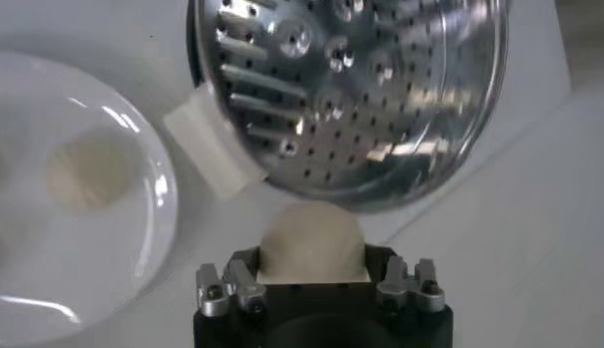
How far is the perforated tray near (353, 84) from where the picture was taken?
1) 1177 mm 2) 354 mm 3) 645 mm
2)
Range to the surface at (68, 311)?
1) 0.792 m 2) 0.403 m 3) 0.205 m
2)
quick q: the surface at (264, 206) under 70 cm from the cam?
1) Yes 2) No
1)
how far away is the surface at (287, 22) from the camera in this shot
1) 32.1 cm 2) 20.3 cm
1)
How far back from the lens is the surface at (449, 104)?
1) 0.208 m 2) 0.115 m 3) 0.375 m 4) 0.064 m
3)
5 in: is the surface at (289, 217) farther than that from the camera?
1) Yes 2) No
1)
